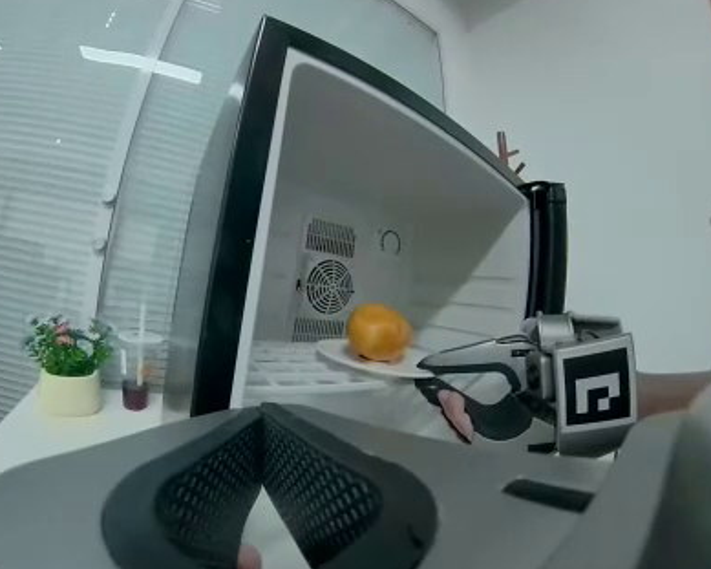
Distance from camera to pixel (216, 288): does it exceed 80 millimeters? yes
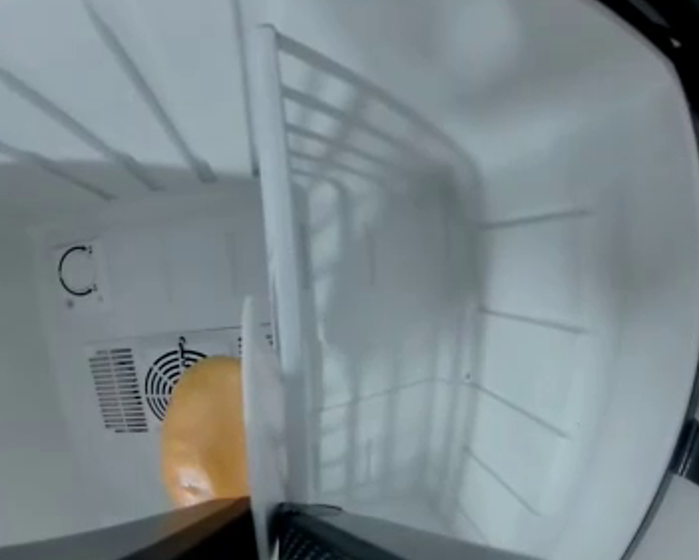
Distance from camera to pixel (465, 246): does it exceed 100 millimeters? yes
